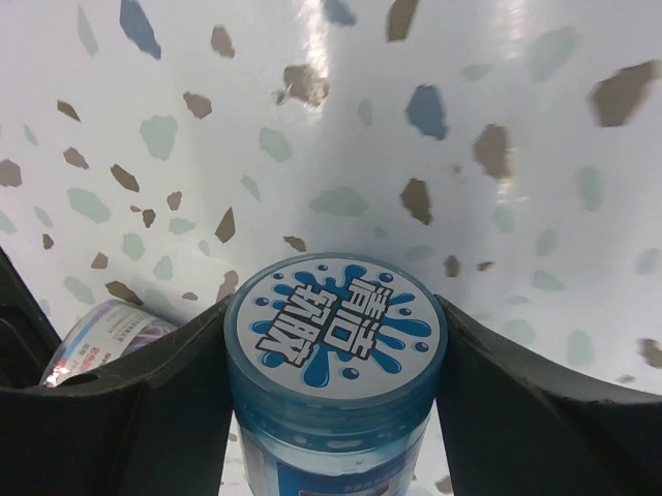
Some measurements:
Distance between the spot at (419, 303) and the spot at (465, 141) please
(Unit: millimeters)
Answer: Looks like 58 millimetres.
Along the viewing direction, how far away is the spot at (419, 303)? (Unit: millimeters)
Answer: Maybe 123 millimetres.
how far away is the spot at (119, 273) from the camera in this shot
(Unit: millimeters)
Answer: It's roughly 204 millimetres from the lens.
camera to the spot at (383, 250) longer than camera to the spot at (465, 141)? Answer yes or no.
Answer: yes
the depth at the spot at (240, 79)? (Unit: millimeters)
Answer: Estimated at 141 millimetres.
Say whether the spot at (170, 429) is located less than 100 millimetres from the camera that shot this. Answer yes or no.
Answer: yes
